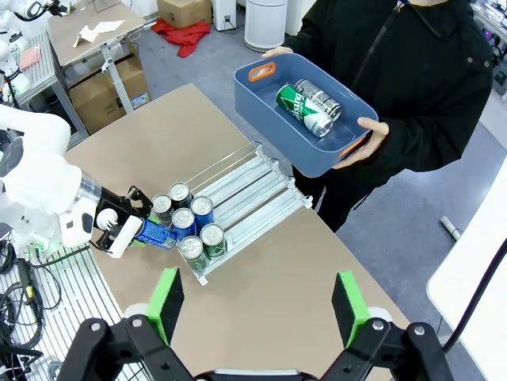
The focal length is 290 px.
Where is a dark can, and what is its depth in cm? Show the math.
Location: (211, 234)
Endpoints: (203, 243), (224, 237)
Apparent span = √((224 − 203)² + (243 − 237)²) = 22 px
True span ≈ 4.8 cm
Distance from the camera = focal length × true span / apparent span = 290 × 4.8 / 22 = 63.3 cm
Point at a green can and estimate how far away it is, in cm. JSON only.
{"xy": [306, 113], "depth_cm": 57.0}
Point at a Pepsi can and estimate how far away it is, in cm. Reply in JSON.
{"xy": [152, 233], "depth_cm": 58.3}
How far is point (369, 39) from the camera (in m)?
0.538
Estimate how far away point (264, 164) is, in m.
0.870
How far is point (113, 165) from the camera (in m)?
0.865
